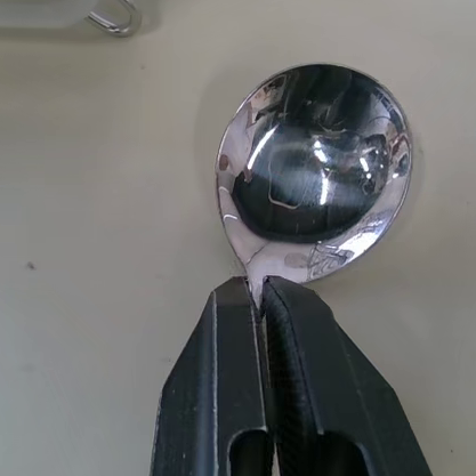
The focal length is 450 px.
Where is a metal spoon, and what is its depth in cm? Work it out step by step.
Position in the image: (313, 171)
Endpoints: (218, 202), (411, 138)
Span in the image = sqrt((411 - 218)^2 + (202 - 138)^2) = 203 px
Physical span: about 4.5 cm
Depth = focal length * physical span / span in the image = 450 * 4.5 / 203 = 10.0 cm
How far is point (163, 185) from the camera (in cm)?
12.1
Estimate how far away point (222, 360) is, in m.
0.067
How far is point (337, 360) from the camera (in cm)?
6.6
